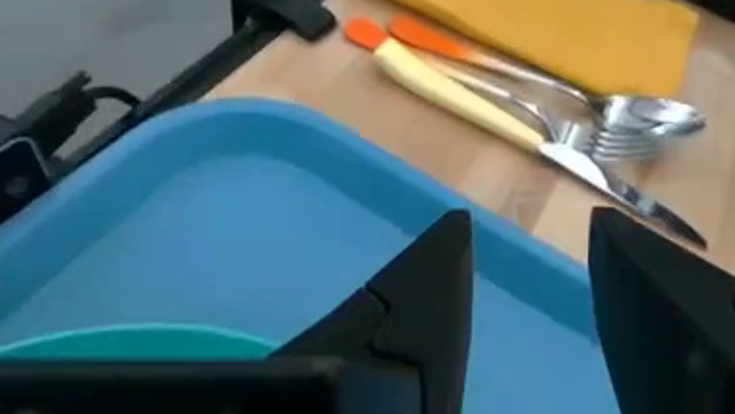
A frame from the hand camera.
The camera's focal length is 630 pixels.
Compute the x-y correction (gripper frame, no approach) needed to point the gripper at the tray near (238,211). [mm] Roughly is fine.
In gripper coordinates, pointing the fingers straight at the tray near (238,211) calls for a shift of 113 millimetres to the left and 82 millimetres down.
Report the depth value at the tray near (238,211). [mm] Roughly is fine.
The tray near (238,211) sits about 286 millimetres away.
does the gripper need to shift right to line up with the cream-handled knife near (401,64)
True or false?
False.
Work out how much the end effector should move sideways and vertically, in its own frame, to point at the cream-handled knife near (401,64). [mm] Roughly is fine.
The gripper should go 47 millimetres to the left and 39 millimetres down.
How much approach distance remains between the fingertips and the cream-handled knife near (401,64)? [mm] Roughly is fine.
256 millimetres in the pointing direction.
